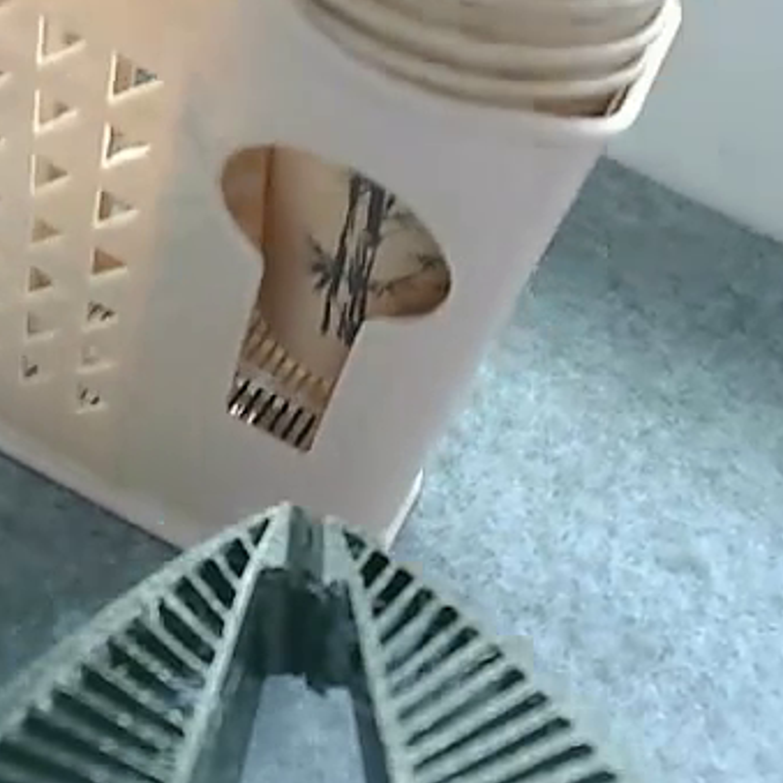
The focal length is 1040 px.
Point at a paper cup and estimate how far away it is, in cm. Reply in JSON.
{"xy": [352, 257], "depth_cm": 20.4}
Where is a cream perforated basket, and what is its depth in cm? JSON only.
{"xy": [100, 51], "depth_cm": 19.0}
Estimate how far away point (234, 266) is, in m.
0.211
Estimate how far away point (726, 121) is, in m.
0.463
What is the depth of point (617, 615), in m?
0.305
